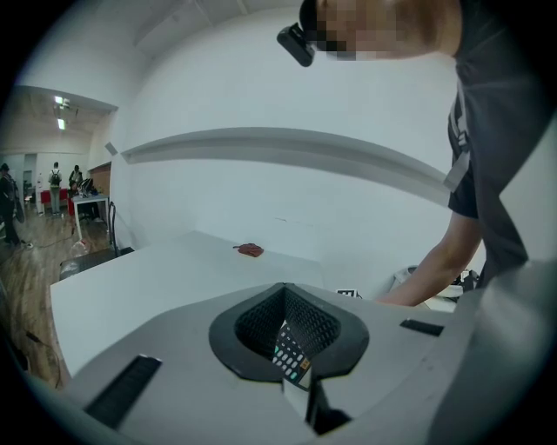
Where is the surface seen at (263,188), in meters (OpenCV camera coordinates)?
(-0.094, -0.199, 0.759)

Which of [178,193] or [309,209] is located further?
[178,193]

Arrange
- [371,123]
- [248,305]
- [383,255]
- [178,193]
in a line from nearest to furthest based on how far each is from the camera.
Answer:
[248,305] < [371,123] < [383,255] < [178,193]

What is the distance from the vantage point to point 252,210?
80.1cm

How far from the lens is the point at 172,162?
2.827 ft

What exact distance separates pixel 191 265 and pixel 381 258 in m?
1.05

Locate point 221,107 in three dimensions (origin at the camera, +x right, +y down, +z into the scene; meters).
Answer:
(-0.334, -0.666, 0.582)

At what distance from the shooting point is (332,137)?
53.4 cm

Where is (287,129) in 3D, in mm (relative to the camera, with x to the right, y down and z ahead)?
(41, -446, 560)

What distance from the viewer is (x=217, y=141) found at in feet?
2.41

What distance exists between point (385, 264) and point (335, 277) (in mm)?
327

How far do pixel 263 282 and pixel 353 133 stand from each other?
812mm

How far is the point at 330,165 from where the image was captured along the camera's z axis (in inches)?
25.14

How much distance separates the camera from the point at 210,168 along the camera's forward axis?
80.8 cm

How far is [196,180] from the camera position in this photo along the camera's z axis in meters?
0.84

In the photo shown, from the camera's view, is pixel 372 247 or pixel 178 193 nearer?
pixel 372 247

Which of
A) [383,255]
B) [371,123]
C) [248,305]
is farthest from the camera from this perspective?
[383,255]

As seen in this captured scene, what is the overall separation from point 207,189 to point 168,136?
506 mm

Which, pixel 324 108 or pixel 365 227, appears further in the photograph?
pixel 365 227

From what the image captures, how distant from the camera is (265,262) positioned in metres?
0.72

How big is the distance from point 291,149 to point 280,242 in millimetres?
547

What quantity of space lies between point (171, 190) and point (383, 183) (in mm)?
1506

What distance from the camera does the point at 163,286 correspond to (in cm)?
38.7
